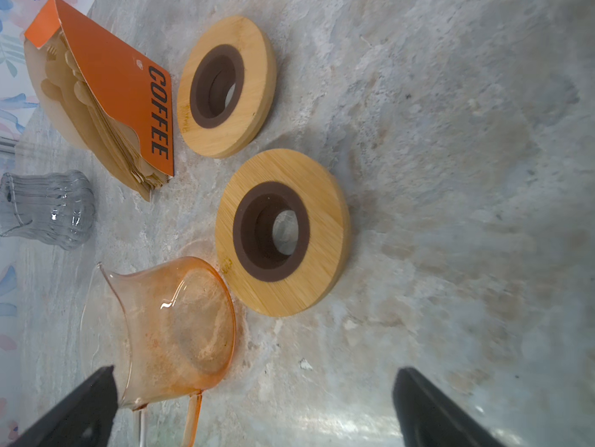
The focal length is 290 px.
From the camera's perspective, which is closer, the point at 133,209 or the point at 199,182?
the point at 199,182

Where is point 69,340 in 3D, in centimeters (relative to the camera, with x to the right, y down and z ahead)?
(-35.6, 17.1, 40.1)

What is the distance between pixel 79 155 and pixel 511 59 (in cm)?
52.4

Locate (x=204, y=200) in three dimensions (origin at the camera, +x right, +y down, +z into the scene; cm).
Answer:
(-8.8, -2.0, 25.6)

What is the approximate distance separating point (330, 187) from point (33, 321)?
0.663 metres

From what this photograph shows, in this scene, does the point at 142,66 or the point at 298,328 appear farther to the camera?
the point at 142,66

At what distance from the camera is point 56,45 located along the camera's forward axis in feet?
0.688

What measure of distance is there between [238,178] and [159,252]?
0.147m

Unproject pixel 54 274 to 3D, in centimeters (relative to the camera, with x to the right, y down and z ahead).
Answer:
(-42.6, 8.5, 44.6)

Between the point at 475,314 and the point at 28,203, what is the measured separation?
0.447m

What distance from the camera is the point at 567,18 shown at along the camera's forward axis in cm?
14.1

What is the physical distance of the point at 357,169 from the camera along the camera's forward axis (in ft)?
0.610

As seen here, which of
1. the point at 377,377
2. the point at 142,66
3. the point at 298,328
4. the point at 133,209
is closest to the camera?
the point at 377,377

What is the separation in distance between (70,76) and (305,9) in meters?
0.196

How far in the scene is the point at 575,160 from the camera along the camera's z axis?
0.138 m

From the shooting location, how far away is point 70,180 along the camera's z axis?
35.3 cm

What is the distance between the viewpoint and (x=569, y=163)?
0.139 m

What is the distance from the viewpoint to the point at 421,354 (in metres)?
0.163

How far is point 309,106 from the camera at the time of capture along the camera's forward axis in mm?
204

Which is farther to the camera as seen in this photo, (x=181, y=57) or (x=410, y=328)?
(x=181, y=57)

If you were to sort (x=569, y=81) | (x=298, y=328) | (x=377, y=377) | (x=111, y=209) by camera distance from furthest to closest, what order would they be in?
1. (x=111, y=209)
2. (x=298, y=328)
3. (x=377, y=377)
4. (x=569, y=81)

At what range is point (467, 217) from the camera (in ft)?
0.510

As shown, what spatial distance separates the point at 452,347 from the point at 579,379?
0.043 metres
